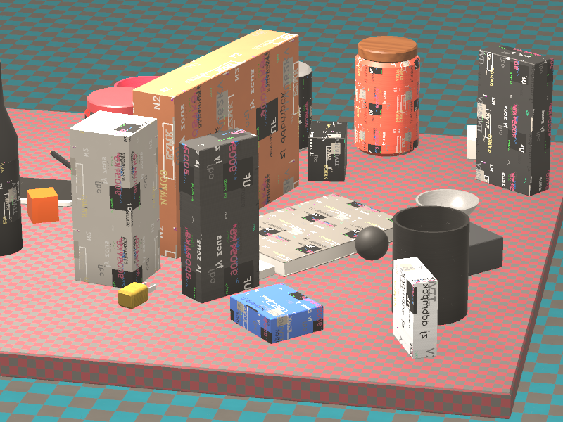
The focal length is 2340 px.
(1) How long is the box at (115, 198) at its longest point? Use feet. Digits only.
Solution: 0.7
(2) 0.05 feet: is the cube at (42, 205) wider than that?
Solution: yes
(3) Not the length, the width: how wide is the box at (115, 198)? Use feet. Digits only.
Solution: 0.3
